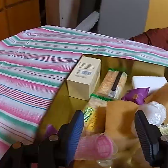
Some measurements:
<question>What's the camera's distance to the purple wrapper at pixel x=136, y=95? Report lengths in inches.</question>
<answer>Estimated at 9.5 inches.</answer>
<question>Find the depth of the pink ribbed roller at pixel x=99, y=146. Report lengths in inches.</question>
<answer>The depth is 5.7 inches.</answer>
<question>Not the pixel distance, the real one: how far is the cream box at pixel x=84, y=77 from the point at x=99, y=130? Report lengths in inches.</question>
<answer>Close to 4.5 inches.</answer>
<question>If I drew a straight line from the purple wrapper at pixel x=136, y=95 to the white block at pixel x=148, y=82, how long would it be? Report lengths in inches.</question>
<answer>Close to 3.2 inches.</answer>
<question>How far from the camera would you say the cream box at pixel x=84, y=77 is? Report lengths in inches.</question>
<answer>10.6 inches, roughly.</answer>
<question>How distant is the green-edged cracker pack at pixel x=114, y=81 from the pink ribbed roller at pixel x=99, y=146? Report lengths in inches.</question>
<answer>~7.2 inches</answer>
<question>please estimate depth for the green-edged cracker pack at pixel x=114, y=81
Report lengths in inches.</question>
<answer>I'd say 11.8 inches.</answer>
